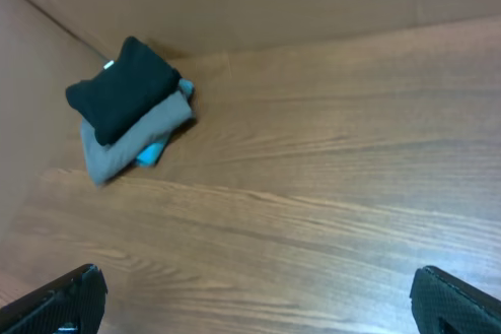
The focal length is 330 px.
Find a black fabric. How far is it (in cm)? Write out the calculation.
Pixel: (113, 98)
Endpoints: (86, 119), (159, 57)
Apparent size = sqrt((159 - 86)**2 + (119 - 57)**2) = 96 px
True size ~ 21.4 cm
Distance = focal length * true size / apparent size = 330 * 21.4 / 96 = 73.6 cm
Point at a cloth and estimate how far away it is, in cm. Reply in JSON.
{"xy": [109, 158], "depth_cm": 73.8}
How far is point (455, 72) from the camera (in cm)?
54.2
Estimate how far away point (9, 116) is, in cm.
87.0
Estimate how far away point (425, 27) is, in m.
0.616
